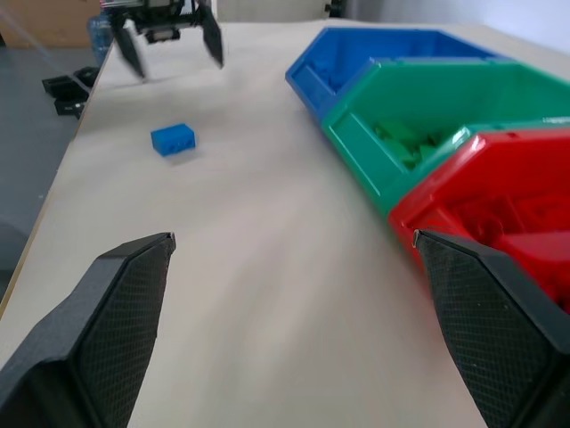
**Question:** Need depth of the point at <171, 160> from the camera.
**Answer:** ~283 mm.

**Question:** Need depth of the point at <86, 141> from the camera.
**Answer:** ~297 mm.

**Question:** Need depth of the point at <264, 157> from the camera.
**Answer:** ~292 mm.

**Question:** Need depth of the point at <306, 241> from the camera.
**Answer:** ~216 mm.

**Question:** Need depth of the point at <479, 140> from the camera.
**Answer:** ~176 mm.

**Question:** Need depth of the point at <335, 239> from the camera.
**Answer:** ~218 mm.

